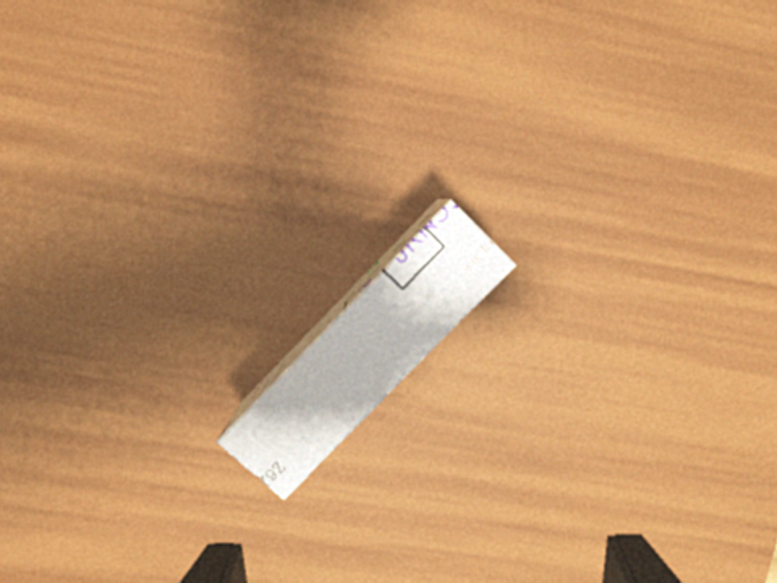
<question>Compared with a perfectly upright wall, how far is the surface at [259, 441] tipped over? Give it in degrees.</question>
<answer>90°</answer>
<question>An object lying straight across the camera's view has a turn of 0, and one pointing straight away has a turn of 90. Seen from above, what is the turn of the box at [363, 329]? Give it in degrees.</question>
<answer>46°</answer>
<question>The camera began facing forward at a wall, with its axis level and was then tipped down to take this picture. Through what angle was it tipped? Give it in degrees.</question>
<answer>81°</answer>
